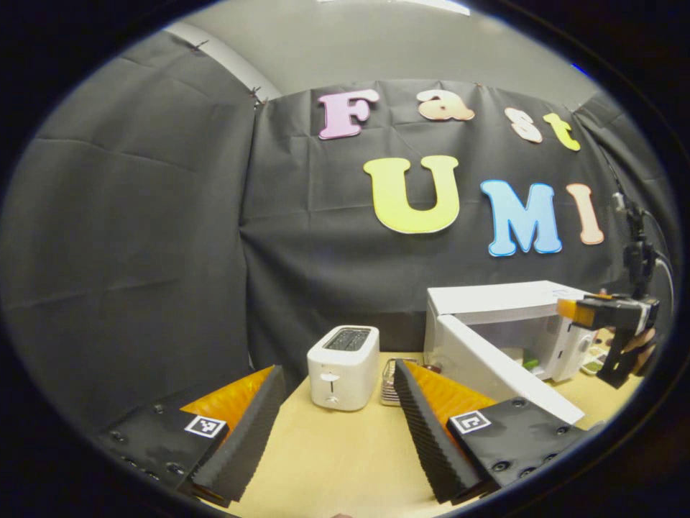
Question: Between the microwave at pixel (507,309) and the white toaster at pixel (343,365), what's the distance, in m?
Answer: 0.351 m

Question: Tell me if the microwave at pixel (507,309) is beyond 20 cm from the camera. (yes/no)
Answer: yes

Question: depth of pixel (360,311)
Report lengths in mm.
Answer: 784 mm

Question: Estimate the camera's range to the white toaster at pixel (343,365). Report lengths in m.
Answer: 0.417 m

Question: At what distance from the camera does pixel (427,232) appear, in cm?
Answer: 74.2 cm

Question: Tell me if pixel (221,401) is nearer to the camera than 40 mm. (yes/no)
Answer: no

